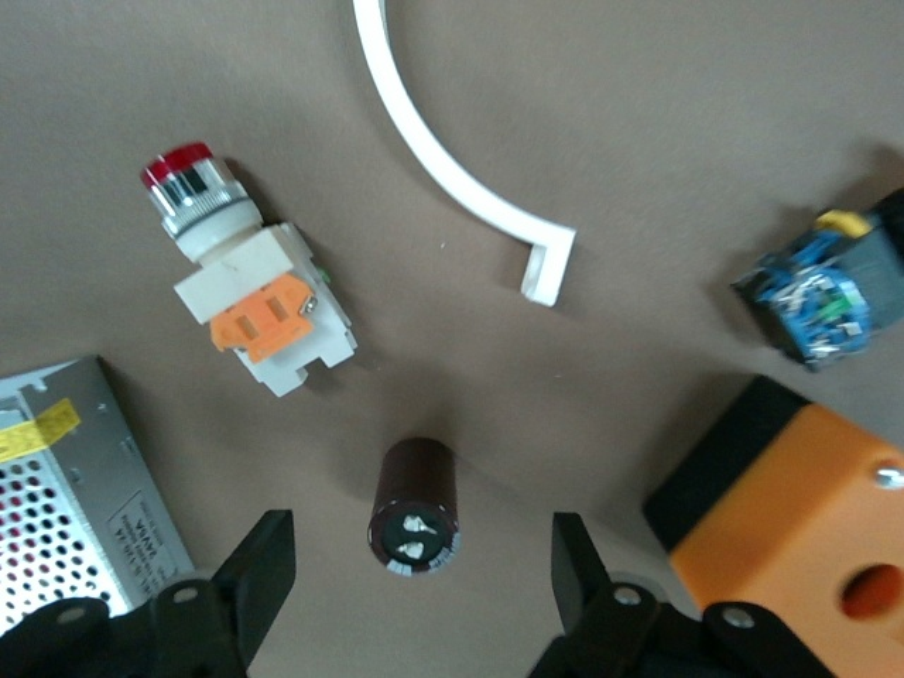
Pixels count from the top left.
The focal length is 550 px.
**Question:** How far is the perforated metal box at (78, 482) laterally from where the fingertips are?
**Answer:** left by 0.115m

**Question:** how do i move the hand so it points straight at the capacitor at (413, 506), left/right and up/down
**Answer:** left by 0.003m, up by 0.010m

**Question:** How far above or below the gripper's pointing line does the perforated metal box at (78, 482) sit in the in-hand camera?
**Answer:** up by 0.015m

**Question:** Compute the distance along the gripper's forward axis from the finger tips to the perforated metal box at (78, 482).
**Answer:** 0.017m

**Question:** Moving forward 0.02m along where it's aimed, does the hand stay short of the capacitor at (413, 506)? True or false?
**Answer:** false

